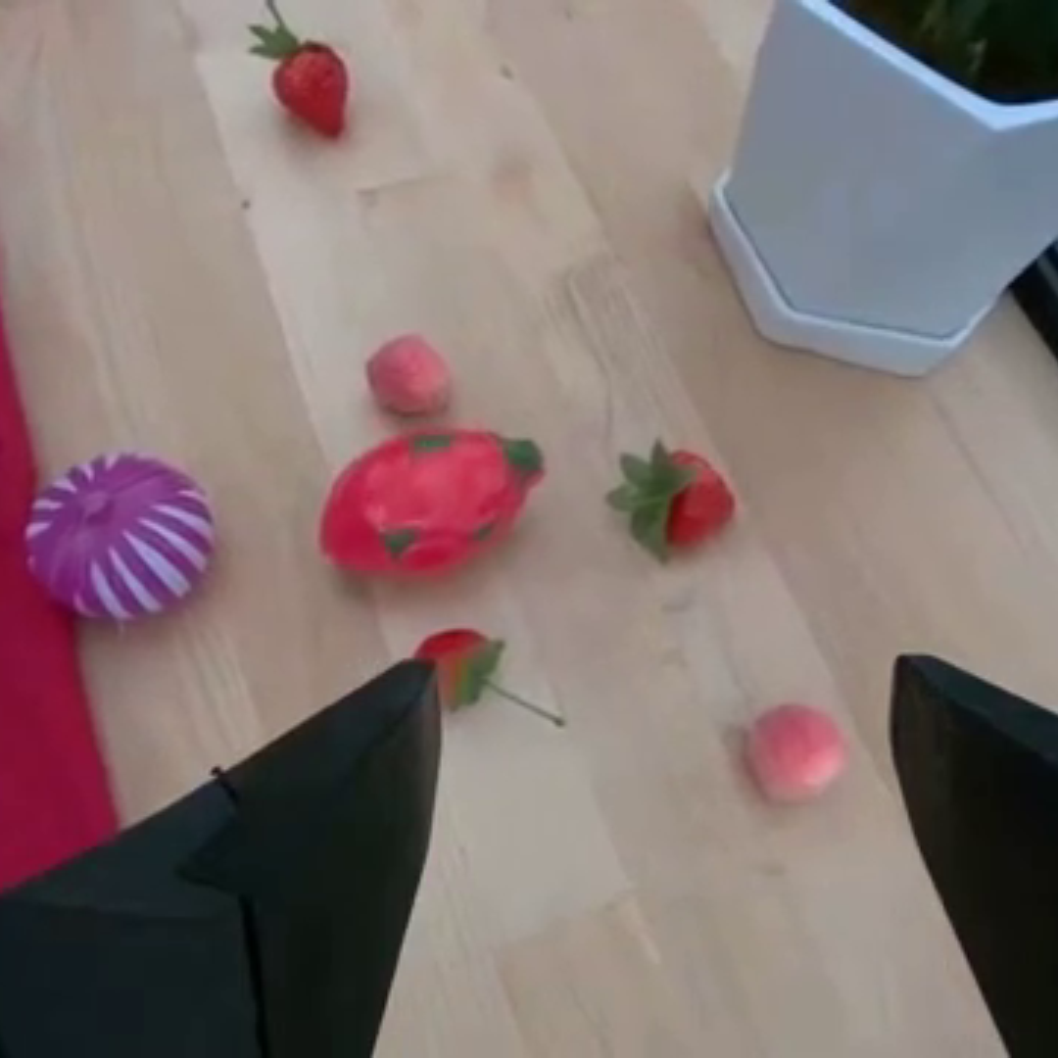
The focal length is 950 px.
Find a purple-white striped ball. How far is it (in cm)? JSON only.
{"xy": [121, 536], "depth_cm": 29.0}
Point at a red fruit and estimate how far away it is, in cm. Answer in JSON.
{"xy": [427, 504], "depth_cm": 30.4}
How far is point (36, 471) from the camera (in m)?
0.34
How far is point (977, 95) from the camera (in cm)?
26.2
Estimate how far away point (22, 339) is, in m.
0.36
